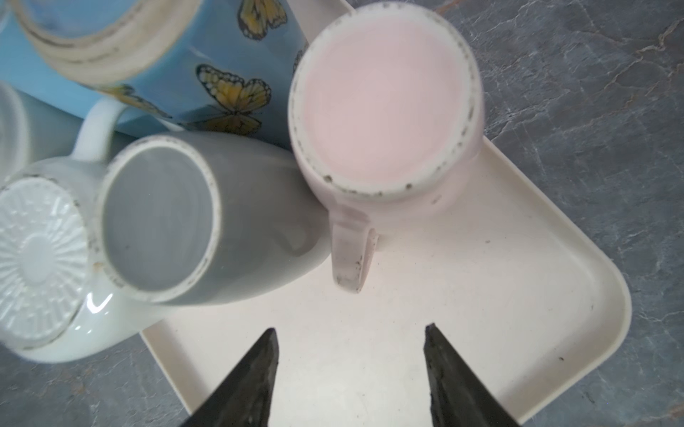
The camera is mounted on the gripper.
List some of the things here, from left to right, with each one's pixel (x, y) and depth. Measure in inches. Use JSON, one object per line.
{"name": "white mug", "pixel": [182, 217], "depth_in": 3.1}
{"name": "blue butterfly mug", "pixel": [228, 66], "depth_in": 3.5}
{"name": "pink mug", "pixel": [386, 111], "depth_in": 2.6}
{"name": "white tray", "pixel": [531, 304], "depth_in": 5.7}

